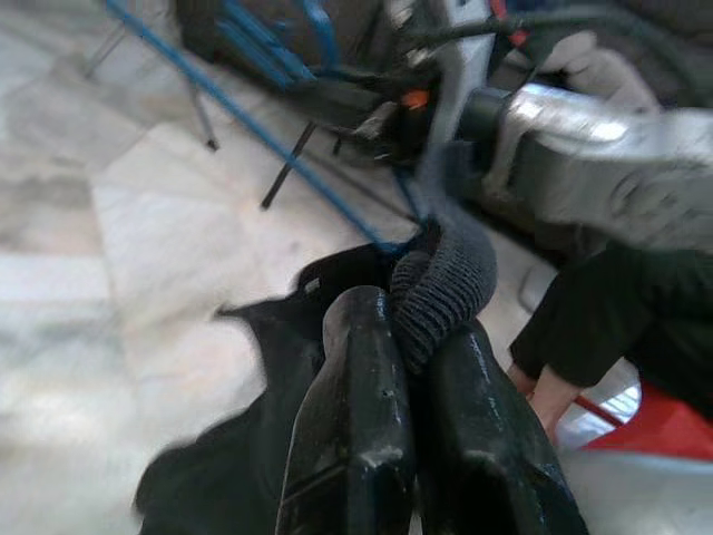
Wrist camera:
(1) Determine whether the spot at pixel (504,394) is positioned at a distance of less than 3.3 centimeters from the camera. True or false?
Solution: False.
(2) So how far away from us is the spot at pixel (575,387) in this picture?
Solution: 92.0 centimeters.
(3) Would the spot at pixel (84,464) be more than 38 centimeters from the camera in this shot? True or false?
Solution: True.
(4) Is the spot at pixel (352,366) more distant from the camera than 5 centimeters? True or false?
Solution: True.
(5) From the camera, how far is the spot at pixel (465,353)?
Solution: 6.7 centimeters.
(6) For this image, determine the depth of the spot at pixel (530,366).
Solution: 101.6 centimeters.
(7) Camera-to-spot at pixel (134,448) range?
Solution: 77.5 centimeters.
